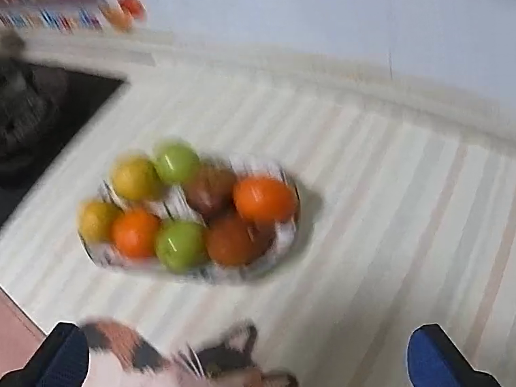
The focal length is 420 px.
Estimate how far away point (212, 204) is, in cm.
44.9
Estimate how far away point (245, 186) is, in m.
0.432
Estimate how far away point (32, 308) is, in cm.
49.7
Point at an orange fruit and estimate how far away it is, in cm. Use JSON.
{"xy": [133, 229], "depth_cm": 45.3}
